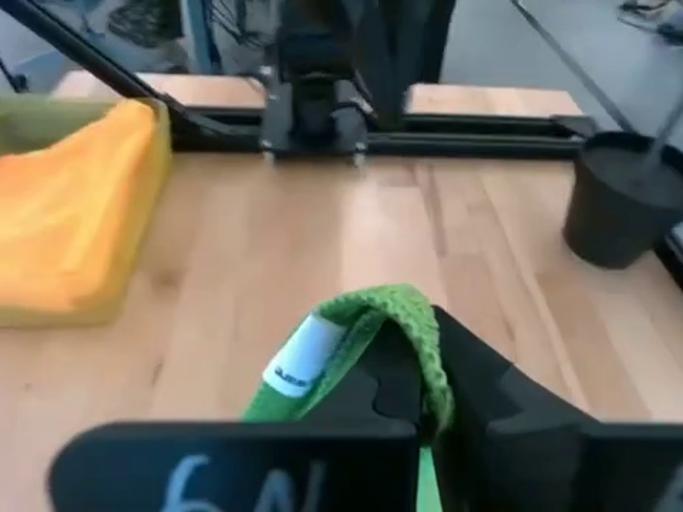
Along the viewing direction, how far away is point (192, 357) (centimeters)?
37.4 centimeters.
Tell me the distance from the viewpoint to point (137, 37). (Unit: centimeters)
211.1 centimeters.
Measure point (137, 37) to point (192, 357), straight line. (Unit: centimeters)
217.4 centimeters.
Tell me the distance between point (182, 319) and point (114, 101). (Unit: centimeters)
25.0 centimeters.
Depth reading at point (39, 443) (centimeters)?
32.8 centimeters.
